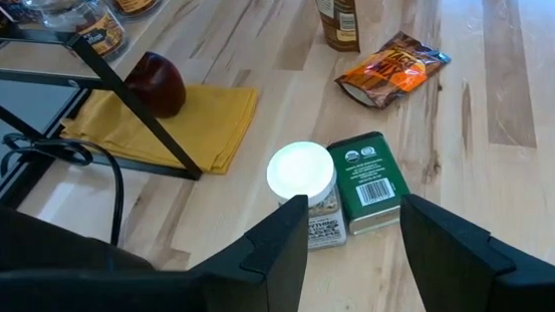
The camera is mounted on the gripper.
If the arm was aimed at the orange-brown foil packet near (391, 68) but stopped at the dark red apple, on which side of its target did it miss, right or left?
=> Left
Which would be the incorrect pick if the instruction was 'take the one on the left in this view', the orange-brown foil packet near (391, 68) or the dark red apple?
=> The orange-brown foil packet
